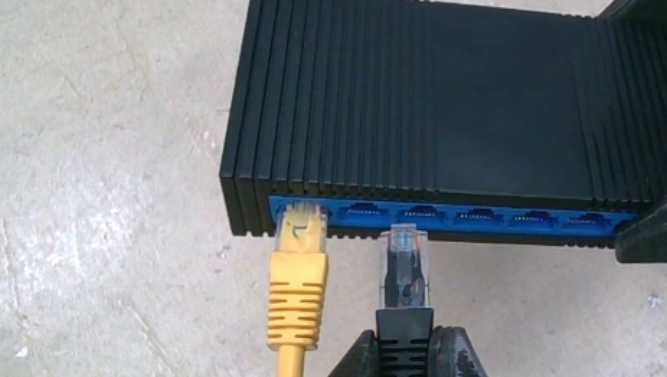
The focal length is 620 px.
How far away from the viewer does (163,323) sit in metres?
0.262

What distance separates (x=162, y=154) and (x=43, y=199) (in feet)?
0.161

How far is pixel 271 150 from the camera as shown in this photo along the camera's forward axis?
5.92 inches

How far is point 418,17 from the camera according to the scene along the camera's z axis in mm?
175

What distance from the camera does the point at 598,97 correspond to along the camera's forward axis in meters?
0.160

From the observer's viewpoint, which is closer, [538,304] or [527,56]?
[527,56]

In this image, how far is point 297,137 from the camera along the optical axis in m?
0.153

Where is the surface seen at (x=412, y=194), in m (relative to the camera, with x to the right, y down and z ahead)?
(0.019, 0.002, 0.146)

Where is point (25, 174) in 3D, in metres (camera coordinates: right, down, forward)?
(-0.123, -0.005, 0.279)

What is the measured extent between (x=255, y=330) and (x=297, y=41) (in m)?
0.134

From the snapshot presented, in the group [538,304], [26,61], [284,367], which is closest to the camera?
[284,367]

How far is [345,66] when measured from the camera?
6.48 inches

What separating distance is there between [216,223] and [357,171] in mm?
136

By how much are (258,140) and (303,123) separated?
1.1cm

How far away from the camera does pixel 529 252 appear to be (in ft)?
0.862

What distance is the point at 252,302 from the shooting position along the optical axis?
263 mm

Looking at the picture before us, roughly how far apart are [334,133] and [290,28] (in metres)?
0.037

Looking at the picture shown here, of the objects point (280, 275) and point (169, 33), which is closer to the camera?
point (280, 275)

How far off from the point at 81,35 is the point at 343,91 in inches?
6.90

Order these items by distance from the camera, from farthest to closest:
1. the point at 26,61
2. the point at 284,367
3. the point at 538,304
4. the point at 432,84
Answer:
the point at 26,61
the point at 538,304
the point at 432,84
the point at 284,367

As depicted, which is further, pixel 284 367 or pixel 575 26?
pixel 575 26

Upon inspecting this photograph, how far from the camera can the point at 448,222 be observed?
15.2 cm

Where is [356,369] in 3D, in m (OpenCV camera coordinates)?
(0.004, 0.034, 0.116)
